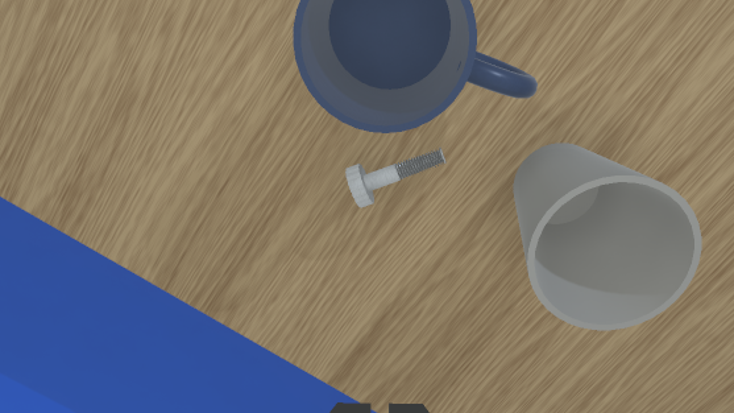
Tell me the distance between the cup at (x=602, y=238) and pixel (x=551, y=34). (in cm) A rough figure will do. around 11 centimetres
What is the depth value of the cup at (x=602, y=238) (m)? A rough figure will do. around 0.31 metres
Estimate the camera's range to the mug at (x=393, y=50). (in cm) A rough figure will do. around 31 centimetres
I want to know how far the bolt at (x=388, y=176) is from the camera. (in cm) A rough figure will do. around 32 centimetres
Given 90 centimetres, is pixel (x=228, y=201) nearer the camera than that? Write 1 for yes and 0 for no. 1
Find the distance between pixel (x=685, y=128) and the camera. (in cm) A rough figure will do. around 32 centimetres
